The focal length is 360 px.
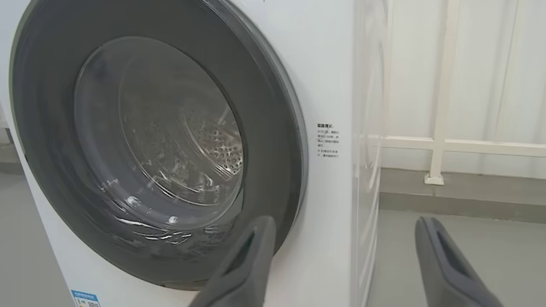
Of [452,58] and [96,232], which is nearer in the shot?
[96,232]

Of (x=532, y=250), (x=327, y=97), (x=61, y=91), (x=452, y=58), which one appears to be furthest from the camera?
(x=452, y=58)

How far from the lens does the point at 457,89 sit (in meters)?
1.194

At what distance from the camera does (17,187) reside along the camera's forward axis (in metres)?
1.734

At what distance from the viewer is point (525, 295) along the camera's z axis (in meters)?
0.762

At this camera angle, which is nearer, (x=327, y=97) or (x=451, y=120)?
(x=327, y=97)

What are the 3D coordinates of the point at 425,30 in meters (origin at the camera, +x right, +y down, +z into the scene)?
(0.514, -0.422, 1.162)

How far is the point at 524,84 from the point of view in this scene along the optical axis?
1.107 meters

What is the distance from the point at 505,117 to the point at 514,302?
0.688m

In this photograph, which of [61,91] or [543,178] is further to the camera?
[543,178]

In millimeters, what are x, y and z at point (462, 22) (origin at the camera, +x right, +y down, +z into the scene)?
(634, -443, 1127)

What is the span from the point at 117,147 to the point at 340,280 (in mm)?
439

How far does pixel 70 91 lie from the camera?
59.6cm

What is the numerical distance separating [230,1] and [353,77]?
0.586 feet

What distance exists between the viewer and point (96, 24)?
20.49 inches

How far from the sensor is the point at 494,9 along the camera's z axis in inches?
42.52

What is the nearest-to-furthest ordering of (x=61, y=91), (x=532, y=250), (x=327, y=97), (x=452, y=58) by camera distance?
(x=327, y=97) → (x=61, y=91) → (x=532, y=250) → (x=452, y=58)

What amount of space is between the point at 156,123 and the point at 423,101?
959 mm

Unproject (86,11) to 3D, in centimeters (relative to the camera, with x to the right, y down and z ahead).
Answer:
(-24.0, -18.5, 51.0)

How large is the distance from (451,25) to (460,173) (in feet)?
1.881

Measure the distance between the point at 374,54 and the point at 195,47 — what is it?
283 millimetres

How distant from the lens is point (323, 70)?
1.455ft

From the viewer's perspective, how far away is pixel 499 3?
1.070 m
